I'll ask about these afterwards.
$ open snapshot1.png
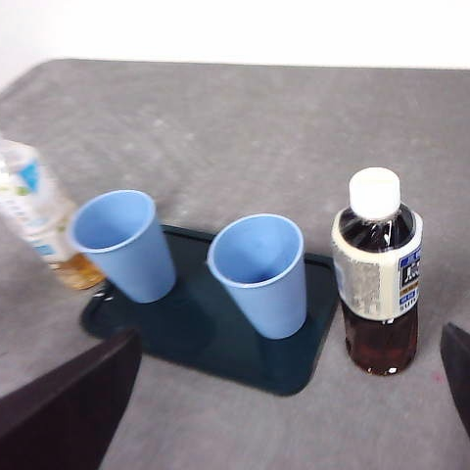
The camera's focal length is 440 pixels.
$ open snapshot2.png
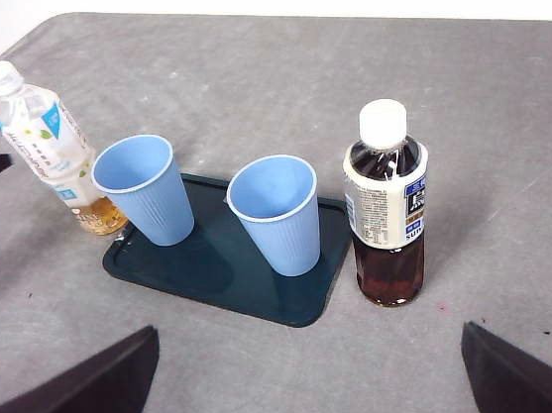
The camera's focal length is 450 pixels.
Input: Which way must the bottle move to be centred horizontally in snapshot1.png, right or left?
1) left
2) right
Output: 1)
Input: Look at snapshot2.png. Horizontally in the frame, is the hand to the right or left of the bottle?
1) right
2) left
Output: 2)
